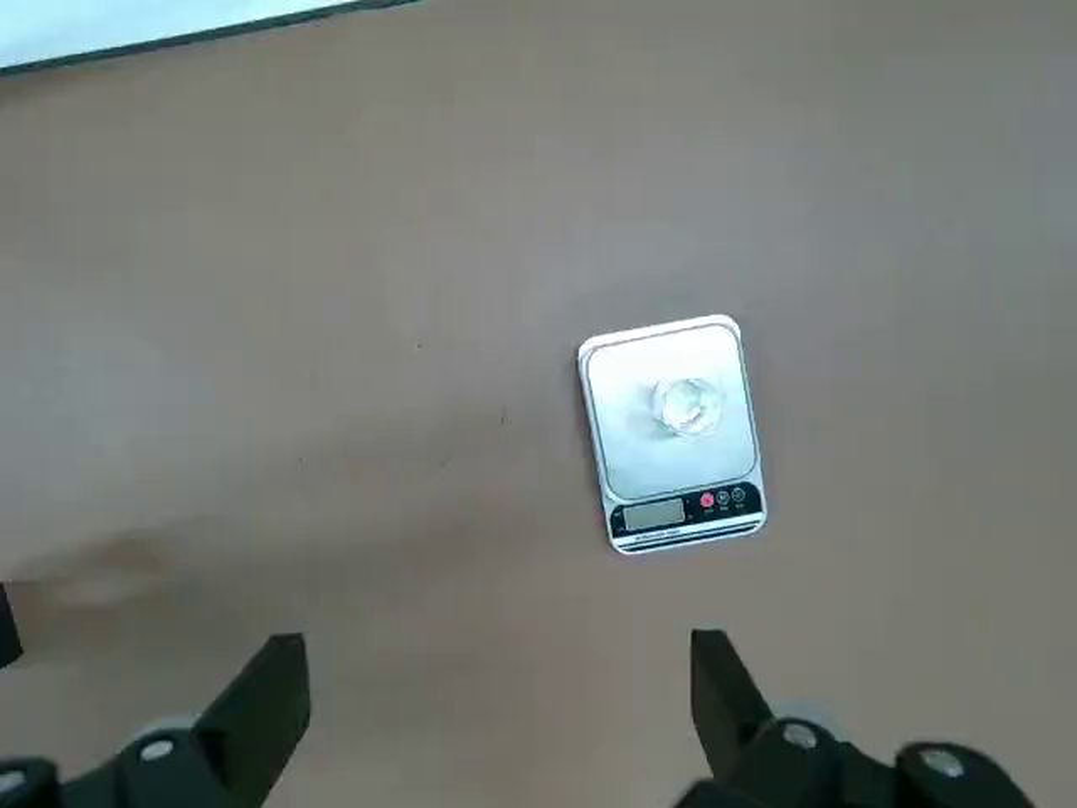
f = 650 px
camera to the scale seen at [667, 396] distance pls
22.4 in

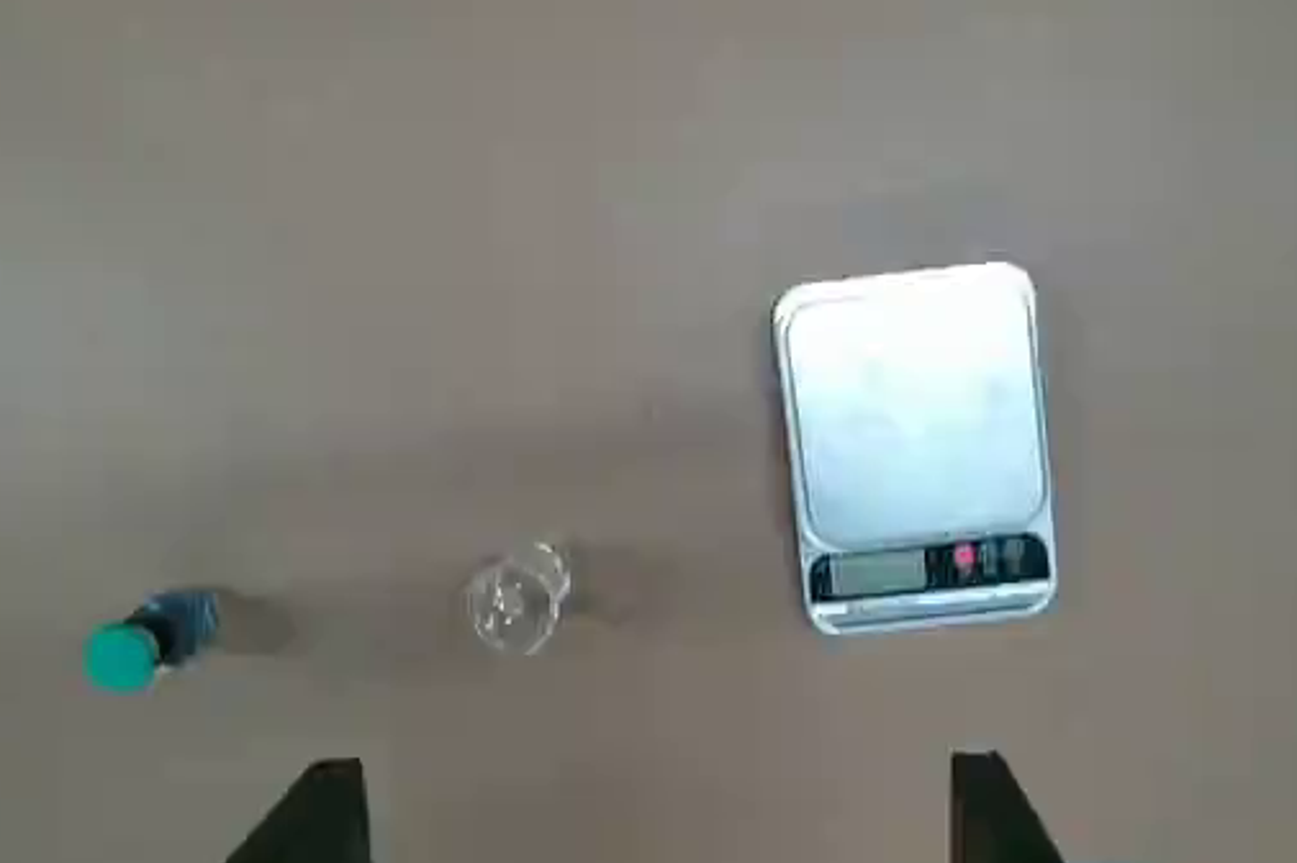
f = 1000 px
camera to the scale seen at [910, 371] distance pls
21.6 in

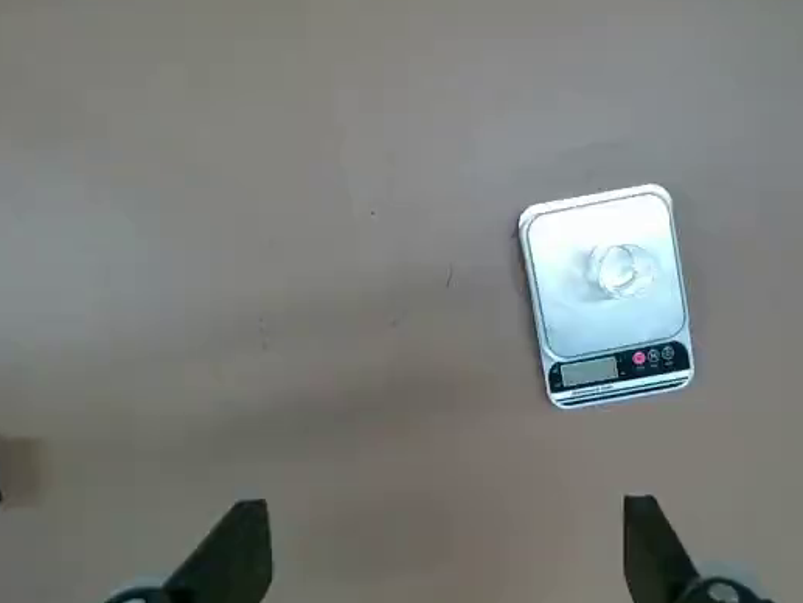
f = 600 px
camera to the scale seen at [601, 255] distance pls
22.1 in

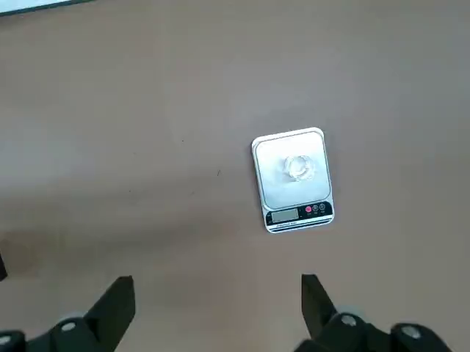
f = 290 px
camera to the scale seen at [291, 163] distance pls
22.1 in

